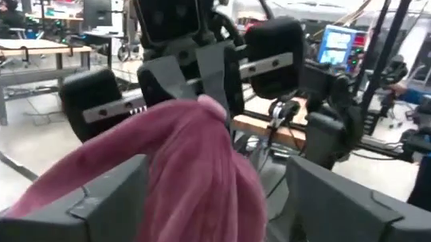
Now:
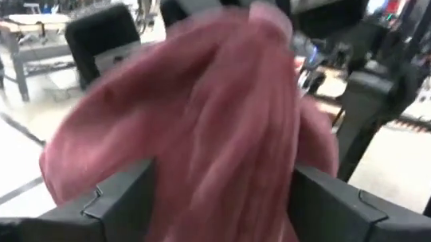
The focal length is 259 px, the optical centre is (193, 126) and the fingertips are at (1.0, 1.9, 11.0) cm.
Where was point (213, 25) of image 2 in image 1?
[170, 107]
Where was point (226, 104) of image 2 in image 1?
[181, 166]
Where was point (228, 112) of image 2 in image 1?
[182, 172]
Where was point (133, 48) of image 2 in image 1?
[115, 104]
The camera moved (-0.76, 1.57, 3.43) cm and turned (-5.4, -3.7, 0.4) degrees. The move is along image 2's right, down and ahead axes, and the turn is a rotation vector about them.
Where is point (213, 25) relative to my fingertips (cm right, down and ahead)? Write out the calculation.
Match in image 1: (170, 107)
Lens distortion: small
With the camera's turn undone = (170, 107) rotated by (5.4, 3.7, -0.4) degrees = (186, 82)
Parallax in y = 82 − 25 = 57 px
Pixels from centre = 82 − 126 = -44 px
Depth = (focal length × move down − pixels from centre × move ahead) ÷ parallax = (259 × 1.57 − (-44) × 3.43) ÷ 57 = (406.63 − (-150.92)) ÷ 57 = 557.55 ÷ 57 = 9.8 cm
Right of the camera = (x − centre x) × depth ÷ focal length = (213 − 193) × 9.8 ÷ 259 = 0.8 cm
Down from the camera = (y − centre y) × depth ÷ focal length = (25 − 126) × 9.8 ÷ 259 = -3.8 cm
From the fingertips = (right, down, depth) − fingertips = (0.8, -3.8, 9.8) − (1.0, 1.9, 11.0) = (-0.2, -5.7, -1.2) cm
Between the fingers? no
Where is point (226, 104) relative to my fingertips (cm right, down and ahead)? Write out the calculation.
Match in image 1: (181, 166)
Lens distortion: small
With the camera's turn undone = (181, 166) rotated by (5.4, 3.7, -0.4) degrees = (198, 141)
Parallax in y = 141 − 104 = 37 px
Pixels from centre = 141 − 126 = 15 px
Depth = (focal length × move down − pixels from centre × move ahead) ÷ parallax = (259 × 1.57 − 15 × 3.43) ÷ 37 = (406.63 − 51.45) ÷ 37 = 355.18 ÷ 37 = 9.6 cm
Right of the camera = (x − centre x) × depth ÷ focal length = (226 − 193) × 9.6 ÷ 259 = 1.2 cm
Down from the camera = (y − centre y) × depth ÷ focal length = (104 − 126) × 9.6 ÷ 259 = -0.8 cm
From the fingertips = (right, down, depth) − fingertips = (1.2, -0.8, 9.6) − (1.0, 1.9, 11.0) = (0.2, -2.7, -1.4) cm
Between the fingers? no
